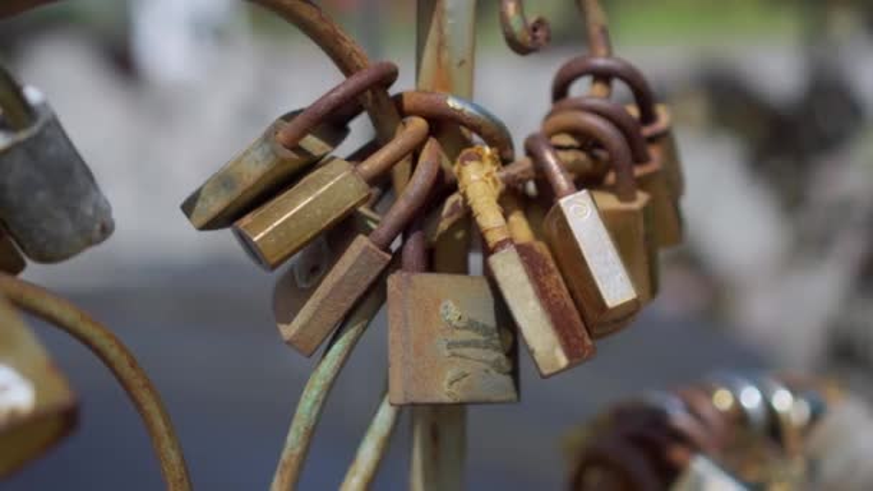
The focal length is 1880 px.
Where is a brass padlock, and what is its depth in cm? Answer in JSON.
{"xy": [521, 273], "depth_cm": 51.4}
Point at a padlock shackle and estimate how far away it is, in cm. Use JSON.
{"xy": [338, 102], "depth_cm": 51.1}
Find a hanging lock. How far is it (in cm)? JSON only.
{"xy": [445, 329], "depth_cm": 51.7}
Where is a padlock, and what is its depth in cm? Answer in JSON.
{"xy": [358, 266], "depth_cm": 51.6}
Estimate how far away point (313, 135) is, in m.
0.52
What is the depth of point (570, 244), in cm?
51.8
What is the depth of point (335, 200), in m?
0.51
